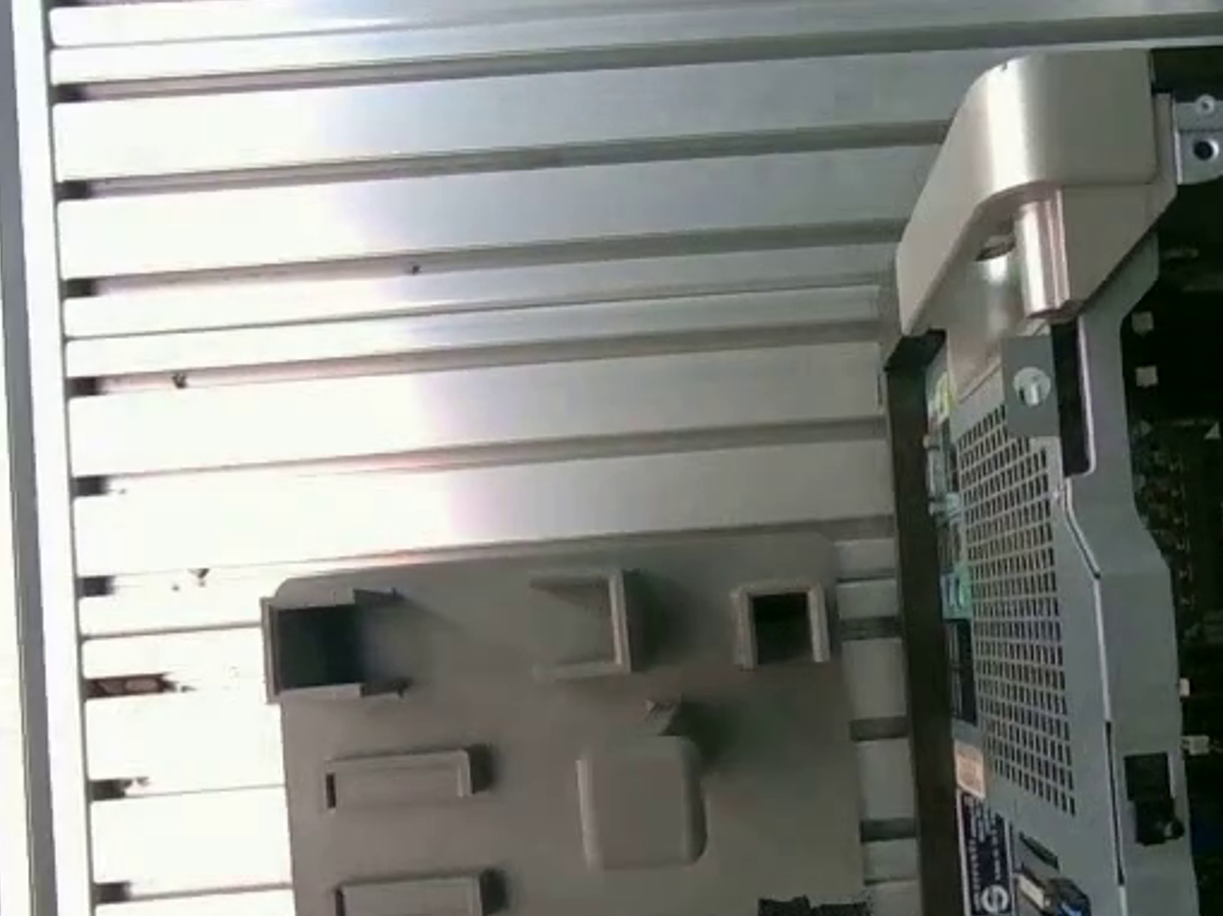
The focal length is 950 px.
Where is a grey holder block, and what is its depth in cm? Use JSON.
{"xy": [782, 615], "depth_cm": 35.1}
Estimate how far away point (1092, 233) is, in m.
0.214
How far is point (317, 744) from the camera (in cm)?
36.2
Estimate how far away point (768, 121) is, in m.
0.382
